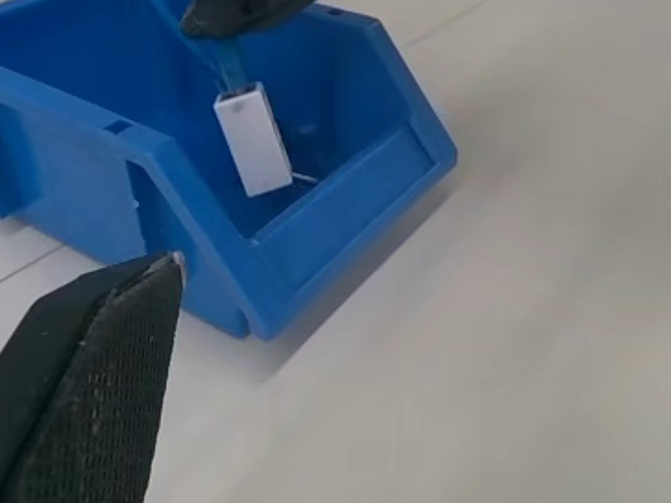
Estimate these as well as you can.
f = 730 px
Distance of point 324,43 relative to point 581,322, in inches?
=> Roughly 5.8 inches.
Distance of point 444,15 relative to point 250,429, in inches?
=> Roughly 14.0 inches.
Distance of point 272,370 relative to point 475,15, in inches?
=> Roughly 13.4 inches.
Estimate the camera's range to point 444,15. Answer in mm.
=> Roughly 491 millimetres.
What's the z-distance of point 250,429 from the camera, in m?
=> Roughly 0.228 metres.
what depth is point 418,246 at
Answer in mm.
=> Roughly 295 millimetres.
